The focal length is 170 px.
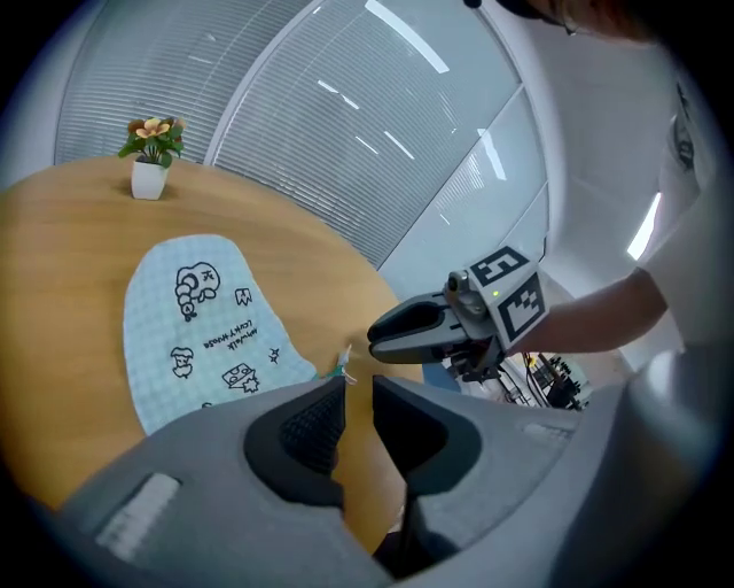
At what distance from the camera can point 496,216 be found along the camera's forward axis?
124.2cm

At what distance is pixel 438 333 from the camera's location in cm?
16.9

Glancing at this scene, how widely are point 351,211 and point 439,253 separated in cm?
80.1

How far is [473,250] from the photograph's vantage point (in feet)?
4.683

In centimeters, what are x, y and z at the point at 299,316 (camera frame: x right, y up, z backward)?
(-9.1, -3.3, -22.7)

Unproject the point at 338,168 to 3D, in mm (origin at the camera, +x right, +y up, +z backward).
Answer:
(-126, 570, -690)

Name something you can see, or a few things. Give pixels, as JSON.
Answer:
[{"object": "pouch", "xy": [190, 329]}]

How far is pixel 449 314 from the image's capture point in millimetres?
186

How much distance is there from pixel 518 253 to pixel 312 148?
0.826 meters

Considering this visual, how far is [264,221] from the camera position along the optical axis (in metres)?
0.375

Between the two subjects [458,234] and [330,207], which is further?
[458,234]

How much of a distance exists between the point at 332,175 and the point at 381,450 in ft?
3.009

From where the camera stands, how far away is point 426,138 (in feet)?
2.278

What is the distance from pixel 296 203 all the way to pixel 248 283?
0.740 meters

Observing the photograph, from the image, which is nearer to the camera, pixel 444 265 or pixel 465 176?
pixel 465 176

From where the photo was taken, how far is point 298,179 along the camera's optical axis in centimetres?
66.3

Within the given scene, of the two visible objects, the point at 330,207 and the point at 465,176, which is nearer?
the point at 330,207

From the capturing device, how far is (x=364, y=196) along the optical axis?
823mm
